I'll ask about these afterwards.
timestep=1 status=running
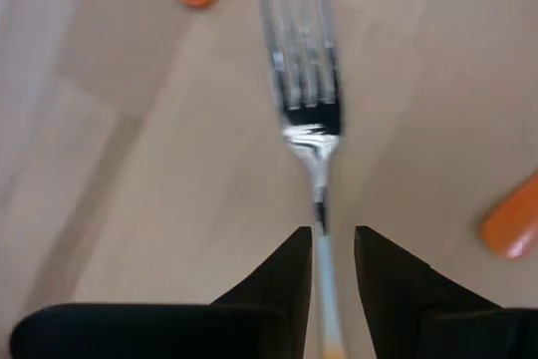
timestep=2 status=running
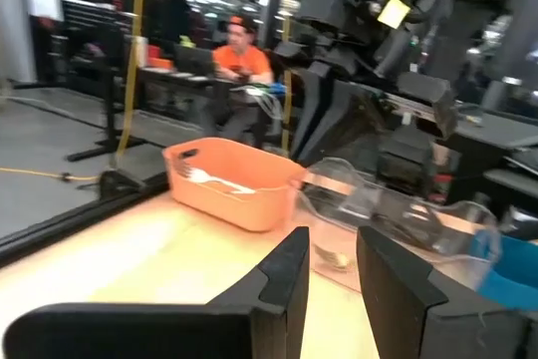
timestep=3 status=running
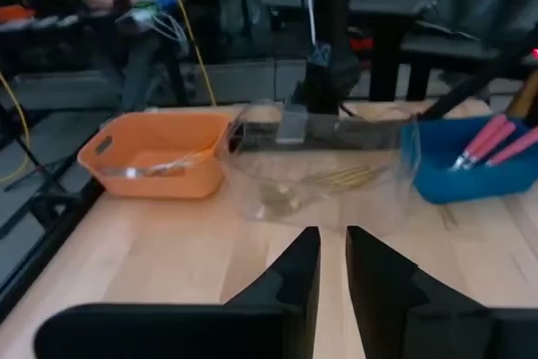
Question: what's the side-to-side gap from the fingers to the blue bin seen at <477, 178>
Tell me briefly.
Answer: Should be 22.8cm right.

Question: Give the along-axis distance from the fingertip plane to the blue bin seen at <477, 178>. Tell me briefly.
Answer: 31.3cm along the approach axis.

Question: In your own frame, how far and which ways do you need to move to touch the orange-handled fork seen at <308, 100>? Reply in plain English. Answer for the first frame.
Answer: 0.7cm left, 4.2cm up and 4.0cm forward to reach the orange-handled fork seen at <308, 100>.

